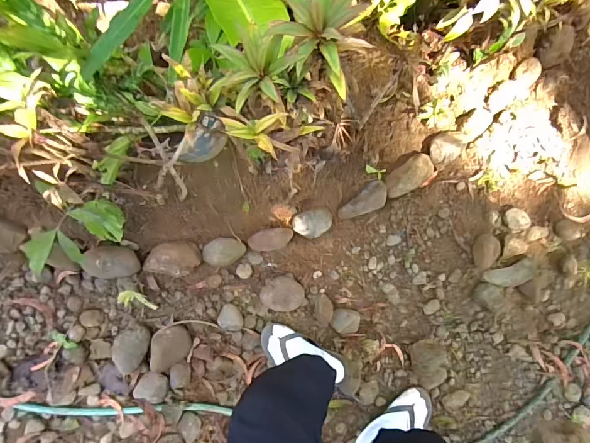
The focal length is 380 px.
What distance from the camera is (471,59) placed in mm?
1080

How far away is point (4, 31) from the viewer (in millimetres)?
512

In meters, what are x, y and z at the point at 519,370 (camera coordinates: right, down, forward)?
(0.624, 0.414, 1.038)

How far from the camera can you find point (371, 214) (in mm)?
1095

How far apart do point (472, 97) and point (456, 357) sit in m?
0.75

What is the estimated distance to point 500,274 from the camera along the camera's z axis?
1.02 m

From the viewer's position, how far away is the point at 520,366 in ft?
3.40

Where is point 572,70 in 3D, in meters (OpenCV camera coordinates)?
(0.842, -0.459, 1.127)

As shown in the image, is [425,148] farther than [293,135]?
Yes

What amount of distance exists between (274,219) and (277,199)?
0.186 ft

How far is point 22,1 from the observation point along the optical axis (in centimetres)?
57.3

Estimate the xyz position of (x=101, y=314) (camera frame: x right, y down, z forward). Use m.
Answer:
(-0.519, 0.251, 1.055)

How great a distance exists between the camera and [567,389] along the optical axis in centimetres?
102.1

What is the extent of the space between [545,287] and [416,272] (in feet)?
1.21

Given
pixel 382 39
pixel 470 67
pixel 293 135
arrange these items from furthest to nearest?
pixel 470 67, pixel 382 39, pixel 293 135

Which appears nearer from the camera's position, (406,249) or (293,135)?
(293,135)

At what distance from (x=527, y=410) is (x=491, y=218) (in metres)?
0.54

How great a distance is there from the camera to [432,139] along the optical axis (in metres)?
1.10

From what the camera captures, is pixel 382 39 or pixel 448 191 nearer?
pixel 382 39

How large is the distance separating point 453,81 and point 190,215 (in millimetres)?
836

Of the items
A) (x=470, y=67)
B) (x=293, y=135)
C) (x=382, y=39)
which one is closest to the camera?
(x=293, y=135)

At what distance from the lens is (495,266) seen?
1068 mm

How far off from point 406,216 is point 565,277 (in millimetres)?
483
